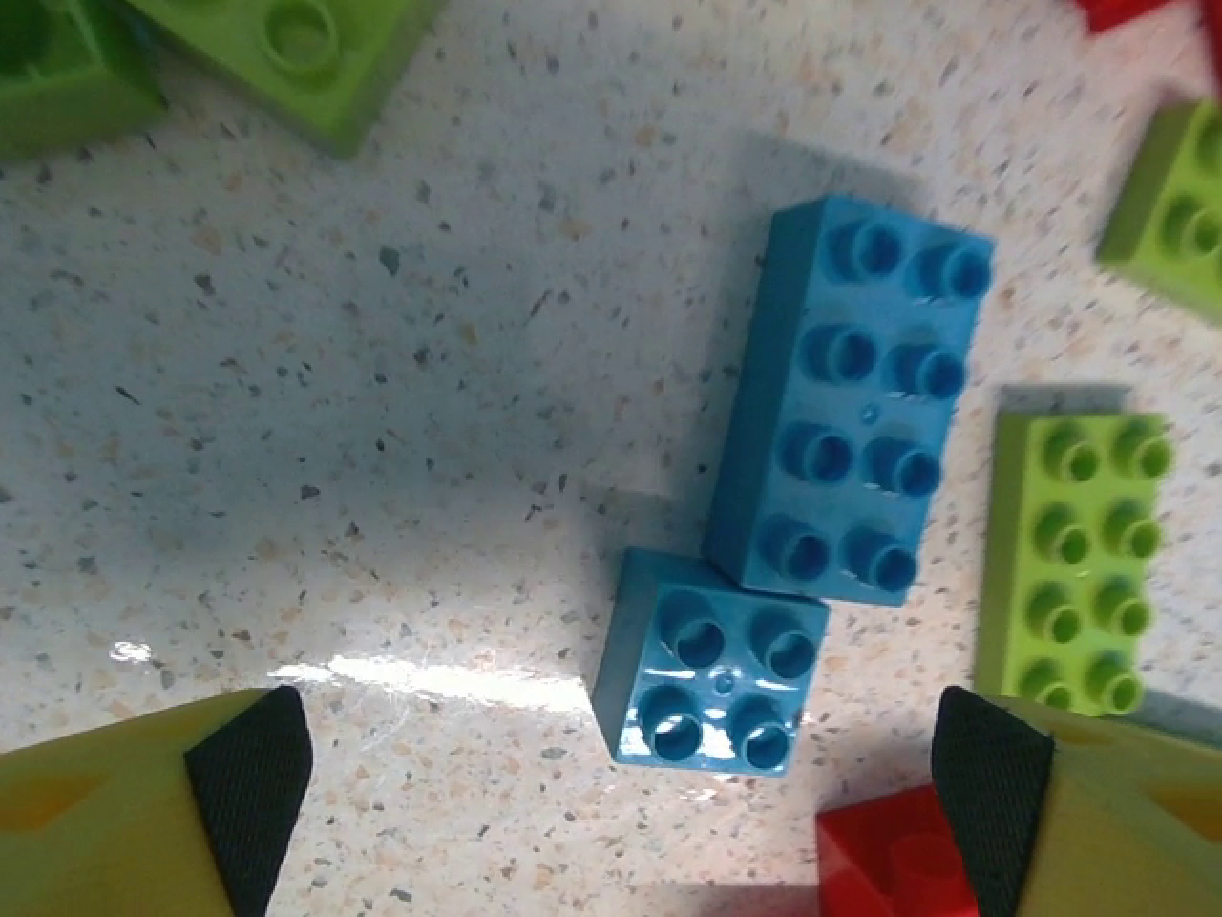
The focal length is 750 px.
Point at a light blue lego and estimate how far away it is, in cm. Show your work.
Location: (871, 291)
Opposite edges: (808, 594), (890, 211)
Size in the image = √((890 - 808)² + (594 - 211)²) = 392 px
Real size ≈ 6.1 cm
Distance = focal length · real size / size in the image = 750 · 6.1 / 392 = 11.7 cm
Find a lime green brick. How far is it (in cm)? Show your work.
Location: (1075, 535)
Opposite edges: (987, 553), (1147, 567)
Size in the image = √((1147 - 987)² + (567 - 553)²) = 161 px
Real size ≈ 3.3 cm
Distance = focal length · real size / size in the image = 750 · 3.3 / 161 = 15.4 cm
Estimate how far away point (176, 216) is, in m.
0.110
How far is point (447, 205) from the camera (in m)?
0.118
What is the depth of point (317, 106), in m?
0.095
